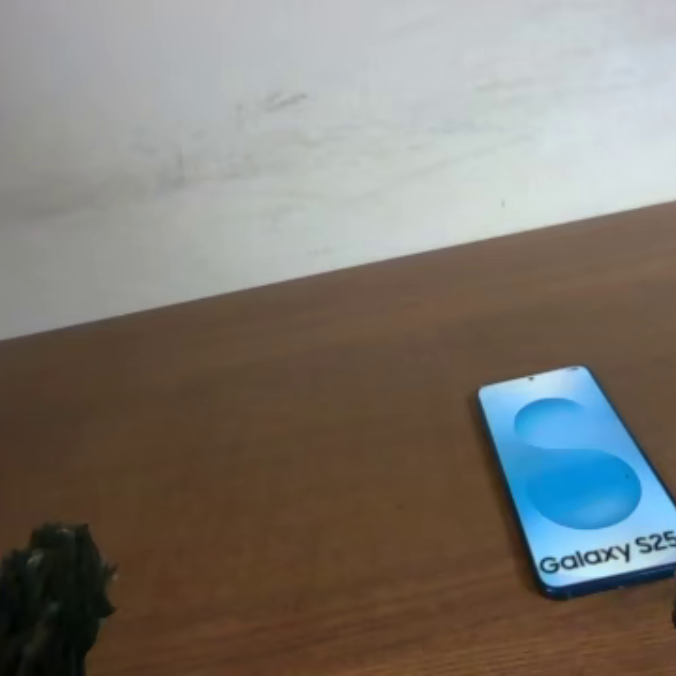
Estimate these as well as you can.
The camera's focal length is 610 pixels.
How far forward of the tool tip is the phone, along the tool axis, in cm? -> Around 16.4cm to go.
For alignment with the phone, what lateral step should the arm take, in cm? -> Approximately 10.0cm right.
